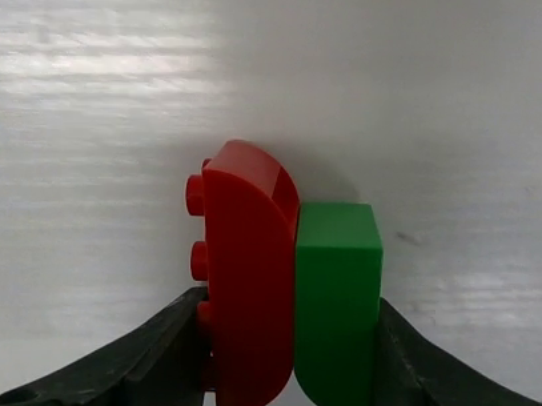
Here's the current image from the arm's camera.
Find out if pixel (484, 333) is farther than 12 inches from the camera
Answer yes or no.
No.
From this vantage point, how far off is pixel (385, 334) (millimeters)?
109 millimeters.
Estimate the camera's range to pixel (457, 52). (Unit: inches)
5.3 inches.
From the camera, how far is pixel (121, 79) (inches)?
5.4 inches.
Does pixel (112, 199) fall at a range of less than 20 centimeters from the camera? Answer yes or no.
Yes.
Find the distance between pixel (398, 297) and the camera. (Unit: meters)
0.153 meters.
